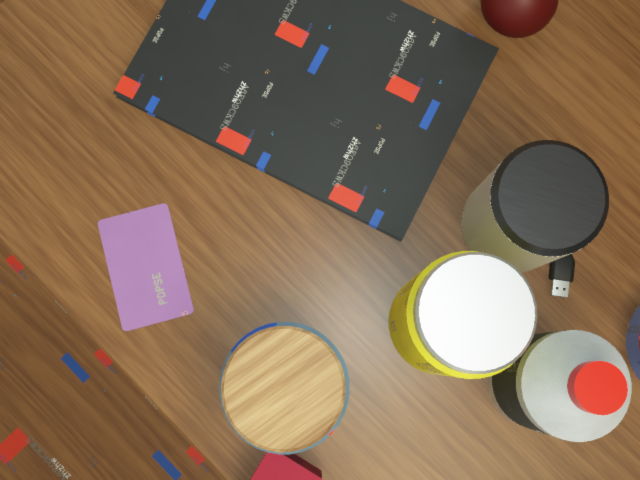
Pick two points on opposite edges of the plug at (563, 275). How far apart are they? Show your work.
True span ≈ 1.7 cm
Edges: (549, 274), (573, 276)
Span in pixels = √((573 − 549)² + (276 − 274)²) = 24 px
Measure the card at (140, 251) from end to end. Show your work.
True span ≈ 8.5 cm
Edges: (131, 212), (158, 322)
Span in pixels = √((158 − 131)² + (322 − 212)²) = 113 px
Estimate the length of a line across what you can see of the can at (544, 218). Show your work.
True span ≈ 7.0 cm
Edges: (495, 169), (576, 250)
Span in pixels = √((576 − 495)² + (250 − 169)²) = 115 px
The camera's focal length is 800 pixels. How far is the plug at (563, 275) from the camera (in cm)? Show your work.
Depth = focal length × true span / span in pixels = 800 × 1.7 / 24 = 56.7 cm
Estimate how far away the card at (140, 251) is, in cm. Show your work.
Depth = focal length × true span / span in pixels = 800 × 8.5 / 113 = 60.2 cm
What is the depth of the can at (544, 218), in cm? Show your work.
Depth = focal length × true span / span in pixels = 800 × 7.0 / 115 = 48.7 cm
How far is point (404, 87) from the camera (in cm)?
60.7
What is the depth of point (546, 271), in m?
0.60
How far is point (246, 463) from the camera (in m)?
0.58
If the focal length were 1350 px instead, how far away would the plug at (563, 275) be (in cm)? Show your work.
Depth = focal length × true span / span in pixels = 1350 × 1.7 / 24 = 95.6 cm
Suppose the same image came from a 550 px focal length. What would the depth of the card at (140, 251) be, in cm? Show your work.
Depth = focal length × true span / span in pixels = 550 × 8.5 / 113 = 41.4 cm
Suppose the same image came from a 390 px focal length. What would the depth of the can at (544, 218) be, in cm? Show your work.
Depth = focal length × true span / span in pixels = 390 × 7.0 / 115 = 23.7 cm
